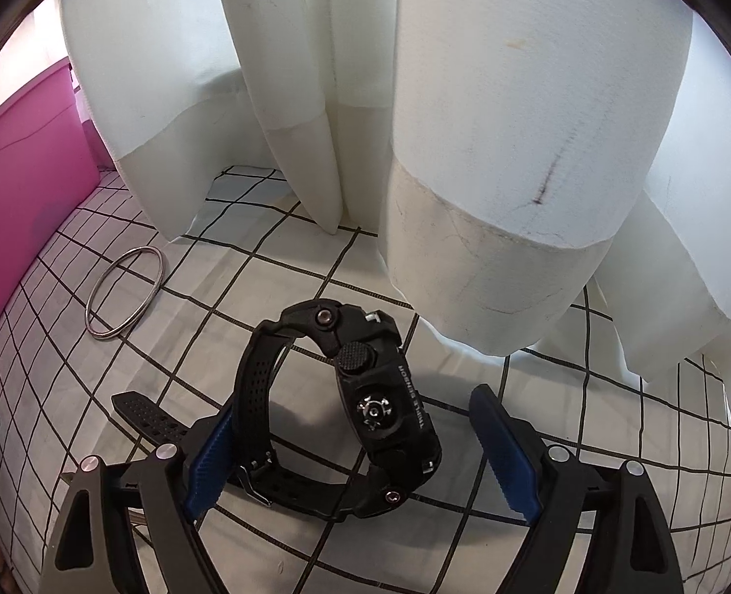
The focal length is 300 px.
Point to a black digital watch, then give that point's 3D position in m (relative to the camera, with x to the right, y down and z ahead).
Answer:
[392, 419], at (0.006, 0.027, 0.063)

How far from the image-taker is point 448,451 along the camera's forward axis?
0.340ft

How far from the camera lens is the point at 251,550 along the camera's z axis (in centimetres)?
7.8

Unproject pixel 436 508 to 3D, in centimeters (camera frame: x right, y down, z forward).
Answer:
(2.7, 7.9, 9.0)

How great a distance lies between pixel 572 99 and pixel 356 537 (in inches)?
5.65

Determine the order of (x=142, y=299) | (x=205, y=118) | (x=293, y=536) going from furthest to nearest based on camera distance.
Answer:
(x=205, y=118) > (x=142, y=299) > (x=293, y=536)

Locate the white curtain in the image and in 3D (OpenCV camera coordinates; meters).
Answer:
(485, 154), at (0.028, -0.034, 0.062)

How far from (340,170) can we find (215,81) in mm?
141

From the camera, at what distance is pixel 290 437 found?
107 mm

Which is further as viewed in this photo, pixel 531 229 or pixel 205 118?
pixel 205 118

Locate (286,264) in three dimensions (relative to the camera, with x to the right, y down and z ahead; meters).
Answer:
(-0.042, -0.018, 0.157)

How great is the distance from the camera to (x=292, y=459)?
0.102 metres

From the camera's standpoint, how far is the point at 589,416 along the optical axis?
4.21 inches

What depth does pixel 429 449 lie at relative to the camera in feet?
0.205

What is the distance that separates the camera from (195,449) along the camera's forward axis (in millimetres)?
67

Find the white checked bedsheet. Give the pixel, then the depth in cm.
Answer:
(313, 561), 7.8 cm

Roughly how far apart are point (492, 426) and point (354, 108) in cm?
14.1

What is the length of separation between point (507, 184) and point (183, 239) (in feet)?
0.617

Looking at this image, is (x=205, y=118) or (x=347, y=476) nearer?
(x=347, y=476)

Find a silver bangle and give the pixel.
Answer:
(125, 291)

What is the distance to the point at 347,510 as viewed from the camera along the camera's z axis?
79 mm
